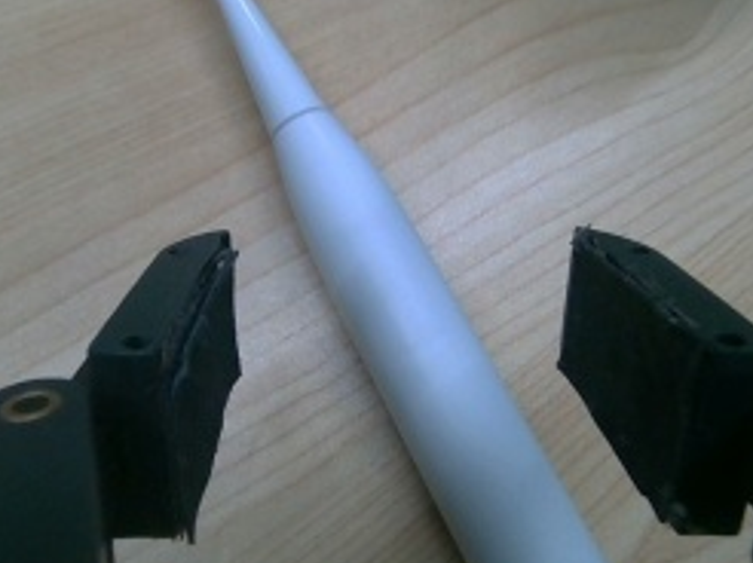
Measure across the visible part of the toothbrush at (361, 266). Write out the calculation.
Real span ≈ 2.4 cm
Edge pixels: (325, 286), (416, 236)
Span in pixels = sqrt((416 - 325)^2 + (286 - 236)^2) = 104 px
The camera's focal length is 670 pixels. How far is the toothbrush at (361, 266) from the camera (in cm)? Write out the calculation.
Distance = focal length * real span / span in pixels = 670 * 2.4 / 104 = 15.5 cm
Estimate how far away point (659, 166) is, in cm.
17.5
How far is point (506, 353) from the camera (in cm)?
15.9
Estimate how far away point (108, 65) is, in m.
0.179
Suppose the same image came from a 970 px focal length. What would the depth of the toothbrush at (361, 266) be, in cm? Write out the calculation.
Distance = focal length * real span / span in pixels = 970 * 2.4 / 104 = 22.4 cm
